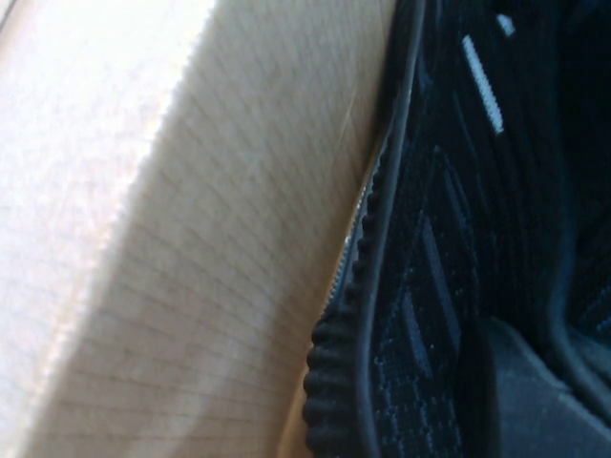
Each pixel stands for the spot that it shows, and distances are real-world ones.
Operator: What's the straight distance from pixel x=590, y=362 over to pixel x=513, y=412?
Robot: 2.3 cm
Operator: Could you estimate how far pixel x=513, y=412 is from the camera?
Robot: 7.6 cm
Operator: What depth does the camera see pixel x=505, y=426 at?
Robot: 7.2 cm
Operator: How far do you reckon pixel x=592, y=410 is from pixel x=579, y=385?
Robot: 0.5 cm
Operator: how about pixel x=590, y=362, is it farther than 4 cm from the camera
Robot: yes
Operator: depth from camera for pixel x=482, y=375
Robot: 8.7 cm
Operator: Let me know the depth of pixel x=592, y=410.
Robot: 8.7 cm
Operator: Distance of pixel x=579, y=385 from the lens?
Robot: 9.0 cm
